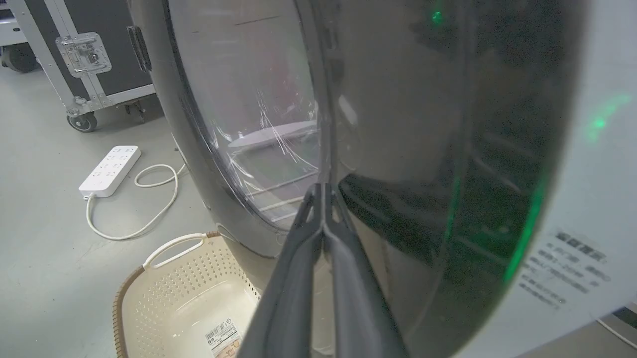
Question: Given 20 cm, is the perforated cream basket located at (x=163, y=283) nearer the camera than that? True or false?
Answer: False.

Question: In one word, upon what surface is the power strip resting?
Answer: Floor

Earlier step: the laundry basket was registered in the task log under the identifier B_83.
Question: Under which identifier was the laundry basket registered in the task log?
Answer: The laundry basket was registered under the identifier B_83.

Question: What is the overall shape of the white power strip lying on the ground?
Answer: A flat, elongated rectangular block

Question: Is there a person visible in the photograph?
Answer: No, there is no person visible in the photograph.

